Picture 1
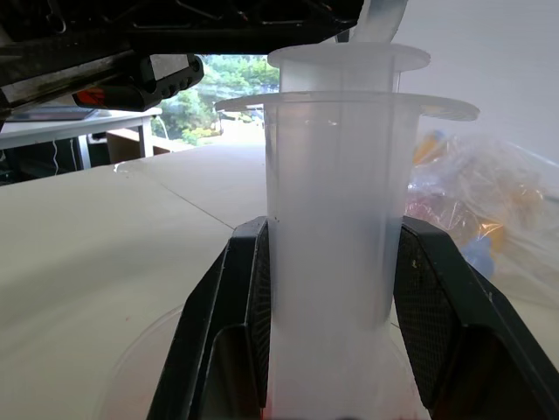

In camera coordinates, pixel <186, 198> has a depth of 47.8 centimeters.
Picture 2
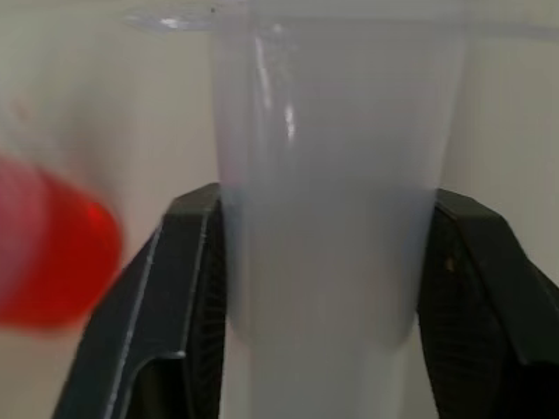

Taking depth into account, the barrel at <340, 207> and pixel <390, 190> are 0.7 centimeters apart.
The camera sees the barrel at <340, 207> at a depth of 7.9 centimeters.
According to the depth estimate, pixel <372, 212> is 8.0 centimeters from the camera.
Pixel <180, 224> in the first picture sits 40.9 centimeters from the camera.
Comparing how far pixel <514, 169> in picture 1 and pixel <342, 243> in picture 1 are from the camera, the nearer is pixel <342, 243> in picture 1.
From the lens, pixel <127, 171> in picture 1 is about 57.2 centimeters away.
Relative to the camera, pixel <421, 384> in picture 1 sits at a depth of 7.0 centimeters.
